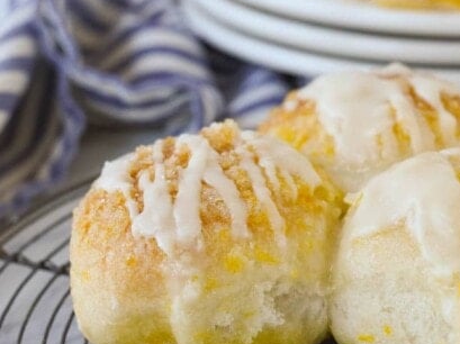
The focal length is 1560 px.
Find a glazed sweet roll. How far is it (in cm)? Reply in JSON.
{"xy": [204, 252], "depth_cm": 40.0}
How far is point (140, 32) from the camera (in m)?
0.59
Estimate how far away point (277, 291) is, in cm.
40.9
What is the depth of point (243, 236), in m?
0.40
